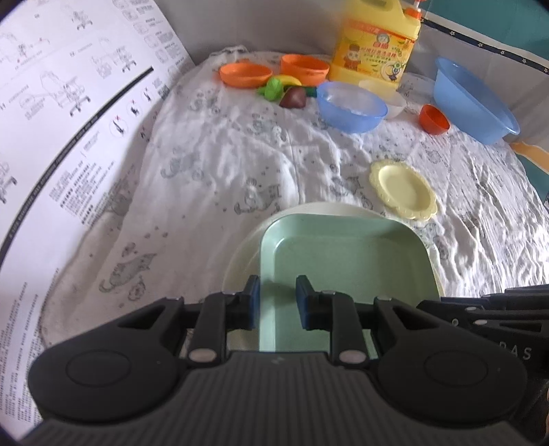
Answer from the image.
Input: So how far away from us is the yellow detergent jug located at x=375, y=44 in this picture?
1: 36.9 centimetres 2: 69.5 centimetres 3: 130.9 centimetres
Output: 1
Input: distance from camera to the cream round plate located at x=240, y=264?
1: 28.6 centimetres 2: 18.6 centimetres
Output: 2
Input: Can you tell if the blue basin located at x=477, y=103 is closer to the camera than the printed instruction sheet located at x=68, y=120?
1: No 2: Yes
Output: 1
